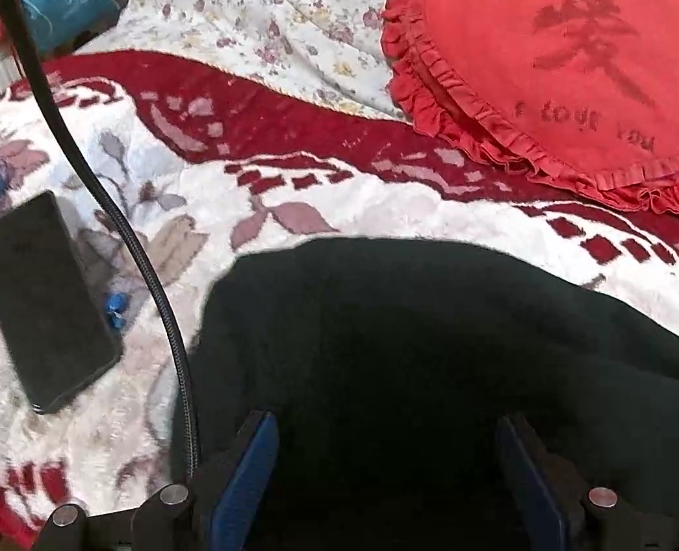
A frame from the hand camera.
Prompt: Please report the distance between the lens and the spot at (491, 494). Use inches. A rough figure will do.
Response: 4 in or so.

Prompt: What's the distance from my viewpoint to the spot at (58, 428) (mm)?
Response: It's about 186 mm away.

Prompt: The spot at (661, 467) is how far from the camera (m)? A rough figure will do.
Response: I'd estimate 0.10 m.

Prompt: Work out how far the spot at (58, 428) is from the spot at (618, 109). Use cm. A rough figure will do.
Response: Somewhere around 47 cm.

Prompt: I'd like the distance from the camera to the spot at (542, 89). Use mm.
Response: Close to 279 mm.

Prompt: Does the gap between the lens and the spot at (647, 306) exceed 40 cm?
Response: no

